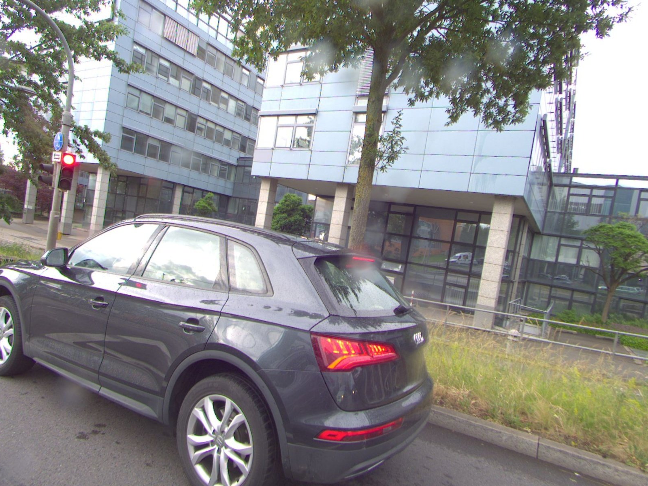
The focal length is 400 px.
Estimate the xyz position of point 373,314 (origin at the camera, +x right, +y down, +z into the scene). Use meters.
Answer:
(0.39, 0.55, 3.18)

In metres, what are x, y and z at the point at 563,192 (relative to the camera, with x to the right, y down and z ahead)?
(16.43, -3.31, 28.60)

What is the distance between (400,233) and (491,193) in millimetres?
11339

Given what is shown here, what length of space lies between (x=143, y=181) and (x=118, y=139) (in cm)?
932

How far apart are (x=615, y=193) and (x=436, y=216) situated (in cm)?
1287

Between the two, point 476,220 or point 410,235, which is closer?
point 476,220

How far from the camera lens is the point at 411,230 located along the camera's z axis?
29.5 meters

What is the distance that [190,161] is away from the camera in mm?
38555

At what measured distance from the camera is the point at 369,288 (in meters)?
3.28

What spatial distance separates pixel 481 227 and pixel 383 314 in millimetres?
24971

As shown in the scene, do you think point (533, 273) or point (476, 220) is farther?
point (533, 273)

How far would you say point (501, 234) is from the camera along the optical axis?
16636mm

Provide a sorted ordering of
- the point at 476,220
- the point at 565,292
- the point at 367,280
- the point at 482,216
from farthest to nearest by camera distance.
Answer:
the point at 565,292
the point at 476,220
the point at 482,216
the point at 367,280

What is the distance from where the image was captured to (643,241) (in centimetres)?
1771

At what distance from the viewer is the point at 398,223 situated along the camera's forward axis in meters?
27.1

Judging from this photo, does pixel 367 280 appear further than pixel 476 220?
No

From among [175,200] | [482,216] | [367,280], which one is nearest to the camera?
[367,280]

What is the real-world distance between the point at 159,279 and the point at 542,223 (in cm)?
3095

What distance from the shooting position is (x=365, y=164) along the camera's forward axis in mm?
6328

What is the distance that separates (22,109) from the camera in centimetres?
1284

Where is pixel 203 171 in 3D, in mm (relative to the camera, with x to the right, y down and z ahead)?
(-13257, -7487, 43146)

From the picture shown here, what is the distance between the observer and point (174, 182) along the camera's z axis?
37279 millimetres

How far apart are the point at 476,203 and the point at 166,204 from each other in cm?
2844
